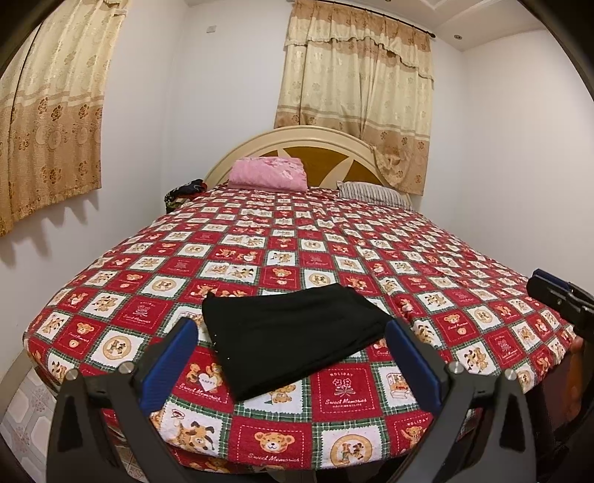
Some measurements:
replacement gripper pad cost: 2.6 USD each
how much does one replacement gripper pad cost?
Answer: 2.6 USD
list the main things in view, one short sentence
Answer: A bed with a headboard, two pillows, a folded black cloth, curtains and parts of the gripper are in view.
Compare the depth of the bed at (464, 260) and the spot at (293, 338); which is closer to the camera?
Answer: The spot at (293, 338).
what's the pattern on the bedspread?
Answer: patchwork squares with teddy bears
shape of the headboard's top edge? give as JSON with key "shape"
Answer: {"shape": "arched"}
